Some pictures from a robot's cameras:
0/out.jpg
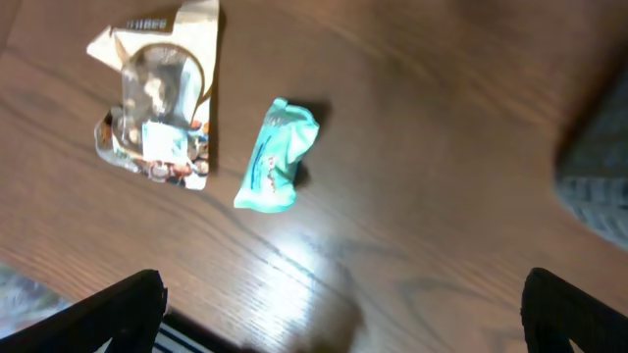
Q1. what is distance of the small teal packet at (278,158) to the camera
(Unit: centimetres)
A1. Approx. 31.8 centimeters.

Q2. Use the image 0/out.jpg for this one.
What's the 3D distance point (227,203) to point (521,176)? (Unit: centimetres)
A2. Approx. 33.2 centimeters.

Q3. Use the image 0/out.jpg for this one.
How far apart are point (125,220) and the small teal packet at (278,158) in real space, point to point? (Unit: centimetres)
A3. Approx. 23.4 centimeters.

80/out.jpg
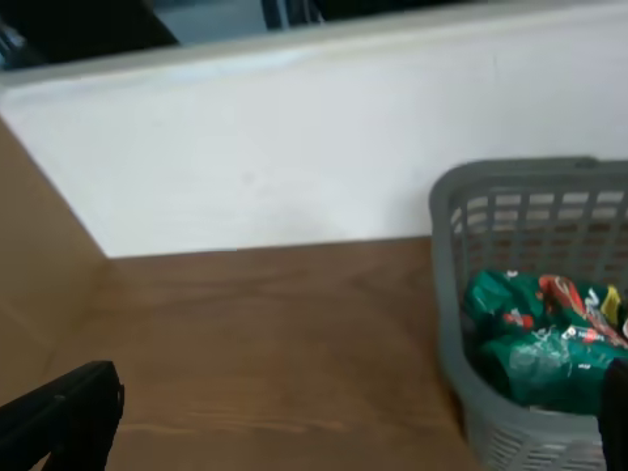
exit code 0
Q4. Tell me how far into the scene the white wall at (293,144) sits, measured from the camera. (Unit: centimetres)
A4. Approx. 67.6 centimeters.

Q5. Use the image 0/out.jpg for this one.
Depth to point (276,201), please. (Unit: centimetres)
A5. Approx. 32.6 centimeters.

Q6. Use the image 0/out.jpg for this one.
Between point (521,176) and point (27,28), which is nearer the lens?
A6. Point (521,176).

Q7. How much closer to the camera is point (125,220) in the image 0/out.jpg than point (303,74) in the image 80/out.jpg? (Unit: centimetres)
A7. 19.1 centimeters.

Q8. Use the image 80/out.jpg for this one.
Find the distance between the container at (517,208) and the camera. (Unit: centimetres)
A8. Approx. 49.3 centimeters.

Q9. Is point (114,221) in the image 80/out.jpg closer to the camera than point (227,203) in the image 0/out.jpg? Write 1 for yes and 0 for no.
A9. 0

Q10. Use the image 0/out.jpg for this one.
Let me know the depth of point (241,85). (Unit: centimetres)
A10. Approx. 37.5 centimeters.

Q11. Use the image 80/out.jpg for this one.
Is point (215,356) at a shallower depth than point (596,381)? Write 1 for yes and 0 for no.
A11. 0

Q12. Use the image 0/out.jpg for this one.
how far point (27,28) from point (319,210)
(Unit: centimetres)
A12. Approx. 44.5 centimeters.

